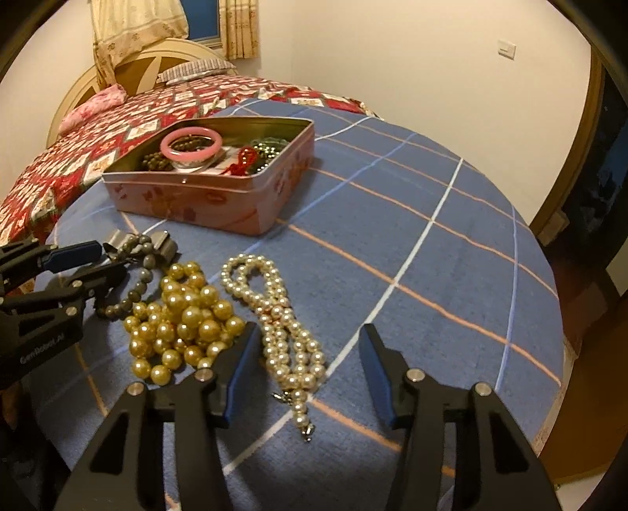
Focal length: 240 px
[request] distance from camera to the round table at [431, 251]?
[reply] 6.7 inches
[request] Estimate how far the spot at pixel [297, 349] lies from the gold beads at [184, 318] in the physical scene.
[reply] 2.3 inches
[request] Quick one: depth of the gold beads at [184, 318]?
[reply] 4.2 inches
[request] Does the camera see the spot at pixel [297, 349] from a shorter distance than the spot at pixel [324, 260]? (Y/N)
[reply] Y
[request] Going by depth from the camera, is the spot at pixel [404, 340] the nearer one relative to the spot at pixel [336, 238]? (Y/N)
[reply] Y
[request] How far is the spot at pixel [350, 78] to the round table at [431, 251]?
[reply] 74.2 inches
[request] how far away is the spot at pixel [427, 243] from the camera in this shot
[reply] 7.0 inches
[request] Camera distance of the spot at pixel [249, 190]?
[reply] 5.8 inches
